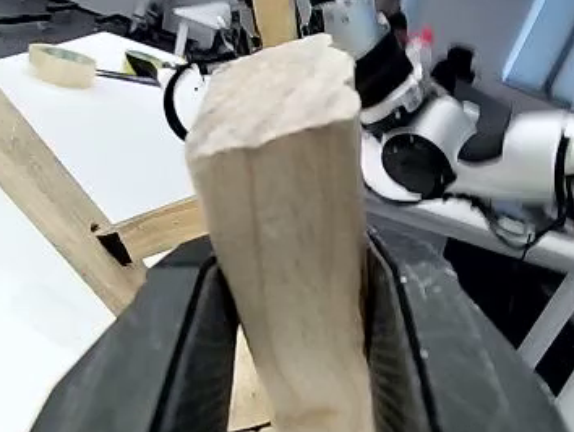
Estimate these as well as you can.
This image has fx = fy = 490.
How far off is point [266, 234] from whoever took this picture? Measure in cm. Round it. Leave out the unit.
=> 8
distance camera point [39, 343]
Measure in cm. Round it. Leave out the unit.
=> 40
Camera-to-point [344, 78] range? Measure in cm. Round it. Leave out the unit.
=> 8
